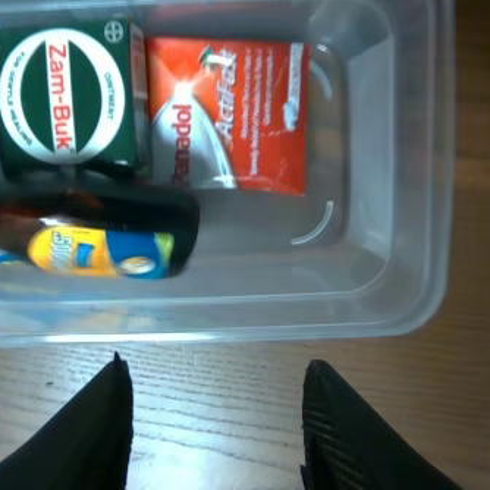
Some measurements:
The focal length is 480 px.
1. how long is the yellow label @ <69, 250> actually, not in the image
(Unit: cm) Answer in a sentence.
Measured along its longest side, the yellow label @ <69, 250> is about 3.6 cm.
